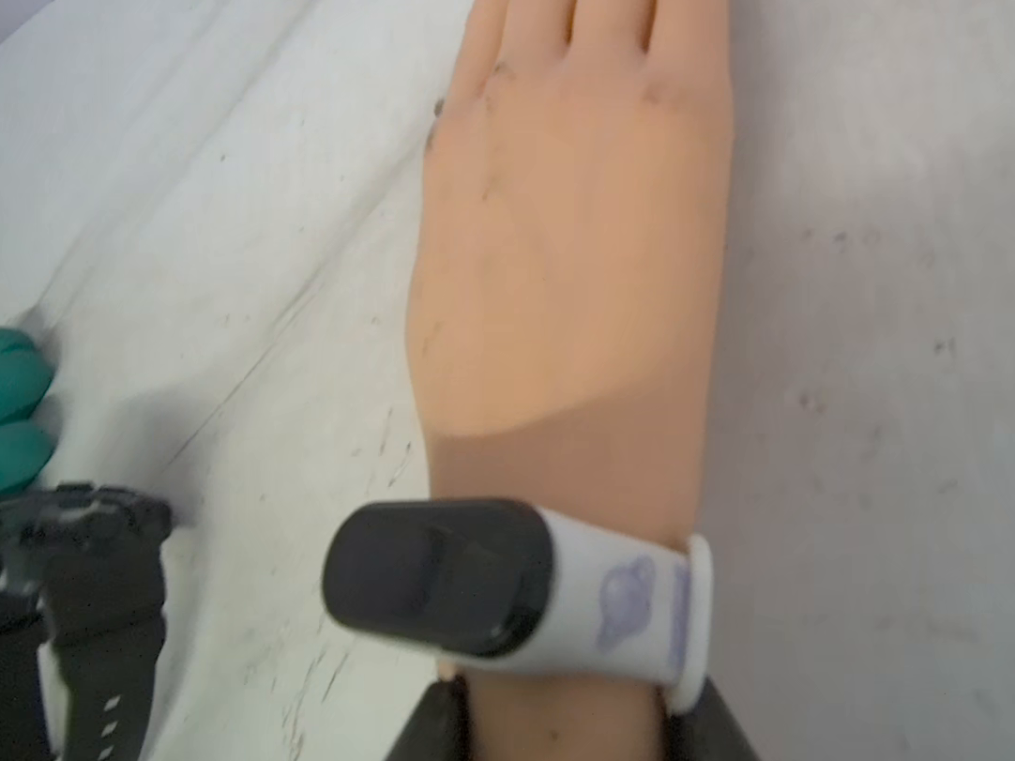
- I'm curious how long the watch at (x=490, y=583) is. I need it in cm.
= 5.3
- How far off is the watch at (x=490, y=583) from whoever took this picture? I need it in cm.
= 7.1
